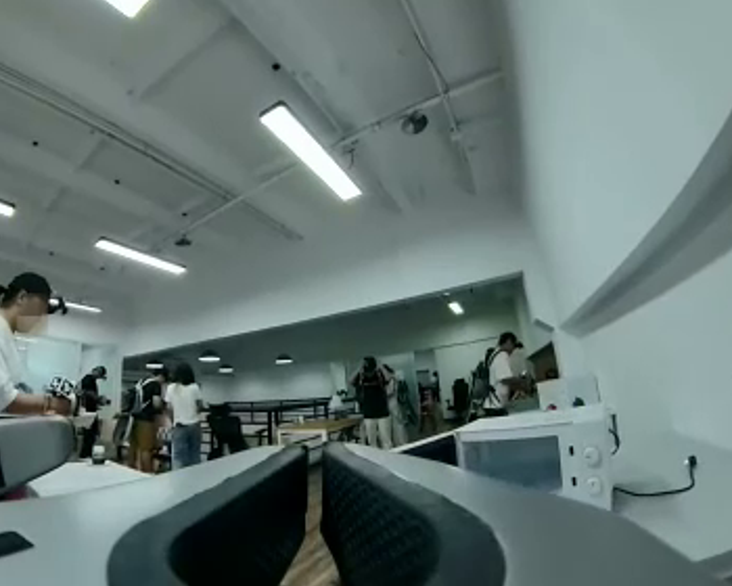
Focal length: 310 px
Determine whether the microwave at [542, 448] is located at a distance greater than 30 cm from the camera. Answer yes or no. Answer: yes
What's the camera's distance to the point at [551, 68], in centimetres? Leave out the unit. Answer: 114.1
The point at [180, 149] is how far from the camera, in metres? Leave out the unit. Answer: 2.513
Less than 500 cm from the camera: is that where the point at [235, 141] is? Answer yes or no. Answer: yes
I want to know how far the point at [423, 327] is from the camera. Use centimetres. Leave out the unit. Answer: 538.1
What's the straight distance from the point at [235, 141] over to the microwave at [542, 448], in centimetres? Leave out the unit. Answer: 308.9
